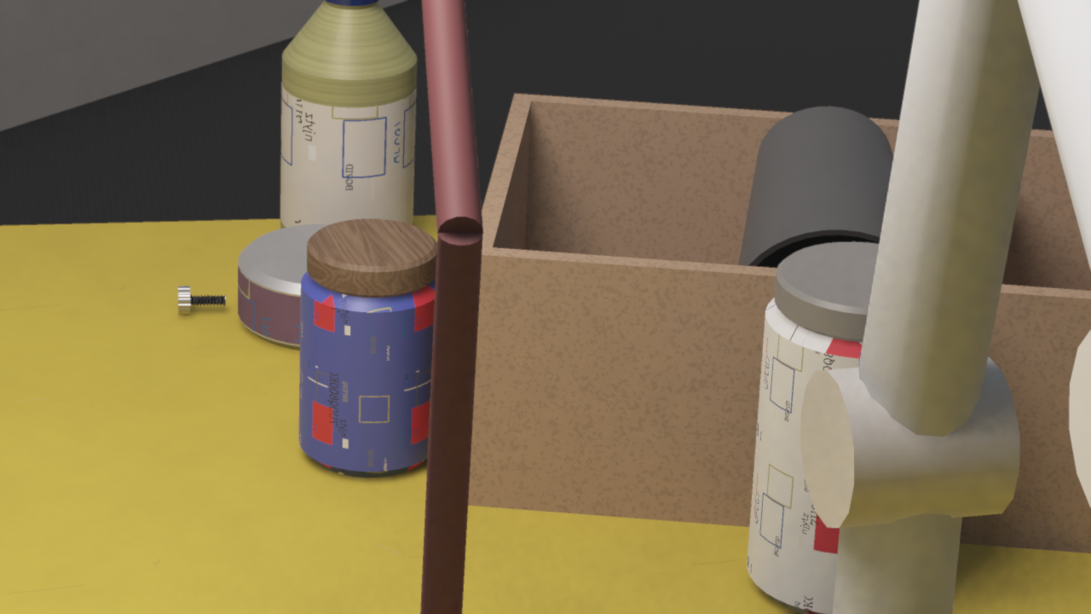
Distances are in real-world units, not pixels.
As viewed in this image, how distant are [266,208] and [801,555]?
2.88m

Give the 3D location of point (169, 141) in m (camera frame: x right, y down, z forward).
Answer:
(-0.489, -0.215, 4.449)

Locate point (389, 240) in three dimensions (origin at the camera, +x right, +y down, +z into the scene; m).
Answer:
(-0.069, -0.029, 1.513)

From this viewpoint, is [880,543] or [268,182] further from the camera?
[268,182]

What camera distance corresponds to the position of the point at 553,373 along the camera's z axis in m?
1.48

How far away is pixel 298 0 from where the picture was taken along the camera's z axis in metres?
4.82

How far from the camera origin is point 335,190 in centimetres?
172.4

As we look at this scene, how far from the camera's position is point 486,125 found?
179.03 inches

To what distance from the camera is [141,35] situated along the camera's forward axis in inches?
181.23

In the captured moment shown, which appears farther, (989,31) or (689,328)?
(689,328)

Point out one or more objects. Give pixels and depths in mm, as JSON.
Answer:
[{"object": "jar", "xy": [366, 347], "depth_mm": 1497}]

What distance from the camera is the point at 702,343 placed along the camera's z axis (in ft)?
4.82

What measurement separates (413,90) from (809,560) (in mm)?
421

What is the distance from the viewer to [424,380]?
1517 millimetres

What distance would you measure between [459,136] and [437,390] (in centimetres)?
6.8

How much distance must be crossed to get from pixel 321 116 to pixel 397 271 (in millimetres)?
240

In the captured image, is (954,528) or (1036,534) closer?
(954,528)

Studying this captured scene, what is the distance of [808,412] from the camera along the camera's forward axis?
1.27 meters
